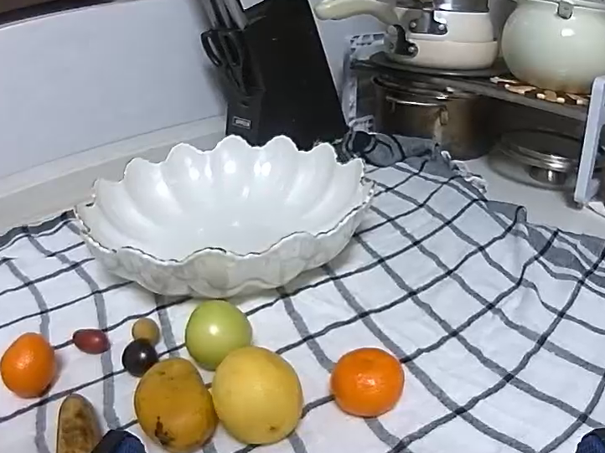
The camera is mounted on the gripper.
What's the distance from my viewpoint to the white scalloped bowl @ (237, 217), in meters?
About 0.550 m

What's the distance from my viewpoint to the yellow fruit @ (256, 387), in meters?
About 0.284 m

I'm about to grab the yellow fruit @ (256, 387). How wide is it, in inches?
About 2.1 in

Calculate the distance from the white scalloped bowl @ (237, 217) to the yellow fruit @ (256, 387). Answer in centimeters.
About 30.5 cm

